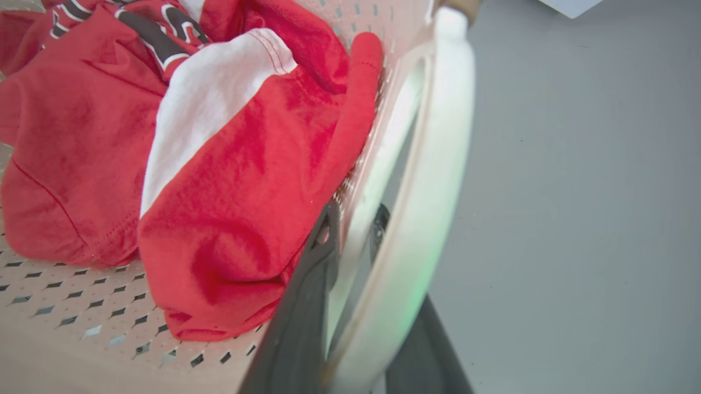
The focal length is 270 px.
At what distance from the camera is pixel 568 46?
18.24 inches

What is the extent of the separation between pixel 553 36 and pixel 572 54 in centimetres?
4.7

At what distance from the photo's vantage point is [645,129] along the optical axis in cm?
47.2

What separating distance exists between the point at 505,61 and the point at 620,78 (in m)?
0.24

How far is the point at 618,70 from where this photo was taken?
47.0 cm

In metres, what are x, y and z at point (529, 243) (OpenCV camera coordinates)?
(0.168, 0.046, 0.244)

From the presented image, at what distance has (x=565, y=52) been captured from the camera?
463mm

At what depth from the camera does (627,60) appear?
1.547ft

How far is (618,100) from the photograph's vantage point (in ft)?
1.52

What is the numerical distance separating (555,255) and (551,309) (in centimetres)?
5.1

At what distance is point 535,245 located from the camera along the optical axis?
0.24 m

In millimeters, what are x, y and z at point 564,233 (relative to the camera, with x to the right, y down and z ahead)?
(205, 39, 247)

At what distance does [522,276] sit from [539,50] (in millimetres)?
431

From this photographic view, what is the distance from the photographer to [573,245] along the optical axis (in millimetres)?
246

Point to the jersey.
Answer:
(219, 192)
